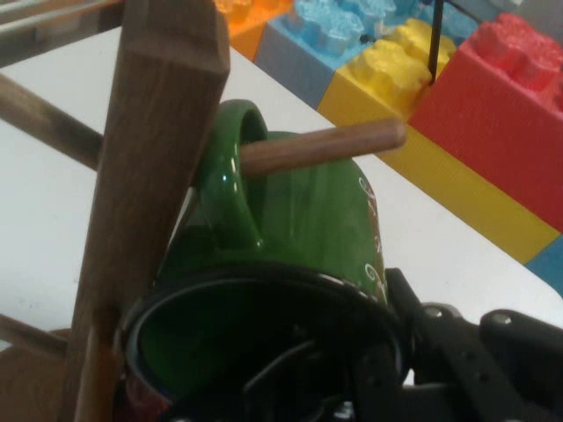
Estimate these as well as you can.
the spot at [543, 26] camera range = 91.2 centimeters
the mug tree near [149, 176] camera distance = 13.2 centimeters
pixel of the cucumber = Not in this picture
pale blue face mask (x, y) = Can't see any pale blue face mask
